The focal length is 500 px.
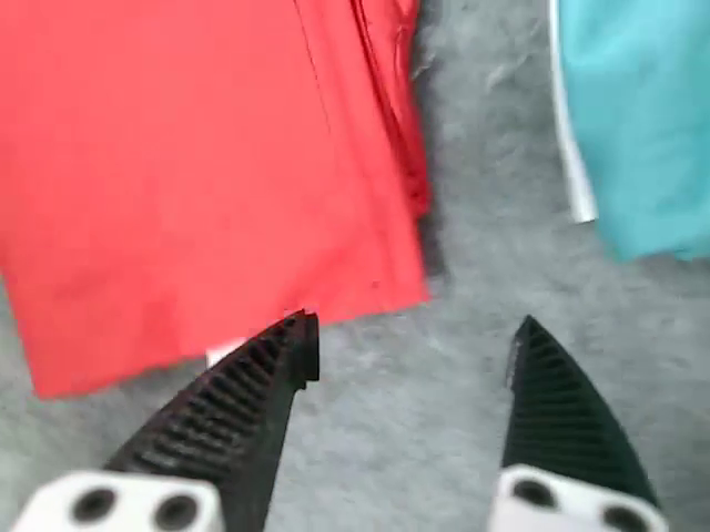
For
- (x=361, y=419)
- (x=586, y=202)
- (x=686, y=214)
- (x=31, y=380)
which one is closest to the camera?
(x=686, y=214)

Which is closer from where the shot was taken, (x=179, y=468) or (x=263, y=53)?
(x=179, y=468)

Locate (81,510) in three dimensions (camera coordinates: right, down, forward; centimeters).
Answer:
(-3.8, 3.6, 7.2)

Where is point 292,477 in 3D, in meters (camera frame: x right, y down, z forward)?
(-0.024, 0.092, 0.213)

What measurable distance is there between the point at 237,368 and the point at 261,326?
91mm

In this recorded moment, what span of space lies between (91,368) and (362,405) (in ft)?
0.380

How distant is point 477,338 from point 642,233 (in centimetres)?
7.1

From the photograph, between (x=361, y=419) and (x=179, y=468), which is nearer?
(x=179, y=468)

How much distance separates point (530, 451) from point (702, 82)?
107 mm

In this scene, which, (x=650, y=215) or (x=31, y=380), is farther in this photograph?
(x=31, y=380)

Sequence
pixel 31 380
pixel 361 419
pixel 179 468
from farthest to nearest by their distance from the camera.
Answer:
1. pixel 31 380
2. pixel 361 419
3. pixel 179 468

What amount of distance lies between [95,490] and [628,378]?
174mm

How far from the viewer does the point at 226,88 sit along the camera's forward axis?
18.4cm

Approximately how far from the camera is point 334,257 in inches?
7.35

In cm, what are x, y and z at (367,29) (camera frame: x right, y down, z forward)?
(0.6, -7.6, 16.8)

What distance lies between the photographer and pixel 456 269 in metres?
0.185

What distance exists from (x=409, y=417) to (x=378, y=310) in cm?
4.7

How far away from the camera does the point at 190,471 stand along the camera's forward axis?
82 millimetres

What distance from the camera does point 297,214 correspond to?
7.34 inches

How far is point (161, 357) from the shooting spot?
208 mm

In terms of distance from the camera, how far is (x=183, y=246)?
0.198m

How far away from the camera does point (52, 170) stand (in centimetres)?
20.4

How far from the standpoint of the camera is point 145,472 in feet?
0.264
